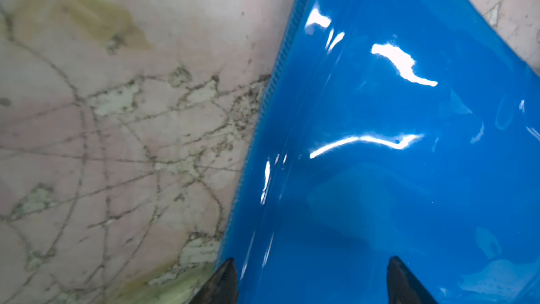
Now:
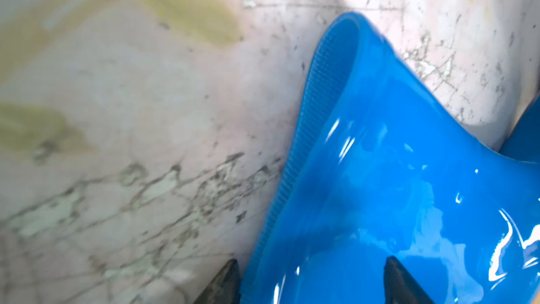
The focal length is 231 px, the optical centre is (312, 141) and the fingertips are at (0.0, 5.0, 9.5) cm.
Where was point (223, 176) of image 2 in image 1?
[256, 95]
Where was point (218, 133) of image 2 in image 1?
[252, 51]
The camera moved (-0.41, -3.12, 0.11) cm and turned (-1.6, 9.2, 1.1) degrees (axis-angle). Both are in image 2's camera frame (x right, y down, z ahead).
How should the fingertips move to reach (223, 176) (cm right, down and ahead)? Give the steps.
In image 1: (256, 95)
Lens distortion: small
With the camera's turn undone = (256, 95) rotated by (1.6, -9.2, -1.1) degrees = (213, 87)
Shift in y = 87 − 176 = -89 px
Pixels from centre = 87 − 141 = -54 px
Depth = (focal length × move down − pixels from centre × move ahead) / shift = (231 × (-3.12) − (-54) × 0.11) / (-89) = (-720.72 − (-5.94)) / (-89) = -714.78 / (-89) = 8.0 cm
Right of the camera = (x − centre x) × depth / focal length = (223 − 312) × 8.0 / 231 = -3.1 cm
Down from the camera = (y − centre y) × depth / focal length = (176 − 141) × 8.0 / 231 = 1.2 cm
Offset = (right, down, depth) − fingertips = (-3.1, 1.2, 8.0) − (0.0, 5.0, 9.5) = (-3.1, -3.8, -1.5) cm
Would closing now pinch that exact spot? no
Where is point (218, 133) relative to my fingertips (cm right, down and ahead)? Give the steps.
In image 1: (252, 51)
Lens distortion: small
With the camera's turn undone = (252, 51) rotated by (1.6, -9.2, -1.1) degrees = (207, 40)
Shift in y = 40 − 133 = -93 px
Pixels from centre = 40 − 141 = -101 px
Depth = (focal length × move down − pixels from centre × move ahead) / shift = (231 × (-3.12) − (-101) × 0.11) / (-93) = (-720.72 − (-11.11)) / (-93) = -709.61 / (-93) = 7.6 cm
Right of the camera = (x − centre x) × depth / focal length = (218 − 312) × 7.6 / 231 = -3.1 cm
Down from the camera = (y − centre y) × depth / focal length = (133 − 141) × 7.6 / 231 = -0.3 cm
Offset = (right, down, depth) − fingertips = (-3.1, -0.3, 7.6) − (0.0, 5.0, 9.5) = (-3.1, -5.3, -1.9) cm
Would closing now pinch that exact spot? no
